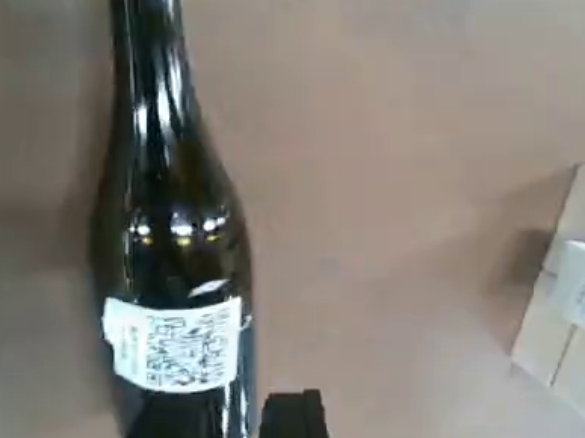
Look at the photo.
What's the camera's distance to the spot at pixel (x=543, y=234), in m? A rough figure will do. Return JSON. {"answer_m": 0.52}
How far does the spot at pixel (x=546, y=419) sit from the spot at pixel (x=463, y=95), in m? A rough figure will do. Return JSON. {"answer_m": 0.43}
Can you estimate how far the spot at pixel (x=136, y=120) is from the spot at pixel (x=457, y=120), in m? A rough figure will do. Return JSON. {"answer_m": 0.24}
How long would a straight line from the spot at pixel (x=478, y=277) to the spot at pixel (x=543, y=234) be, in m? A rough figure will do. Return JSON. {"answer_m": 0.07}
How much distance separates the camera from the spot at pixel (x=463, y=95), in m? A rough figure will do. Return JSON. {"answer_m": 0.41}
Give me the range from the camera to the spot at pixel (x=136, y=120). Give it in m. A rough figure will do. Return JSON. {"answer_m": 0.26}
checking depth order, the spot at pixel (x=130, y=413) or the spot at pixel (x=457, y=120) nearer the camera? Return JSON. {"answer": "spot at pixel (x=130, y=413)"}
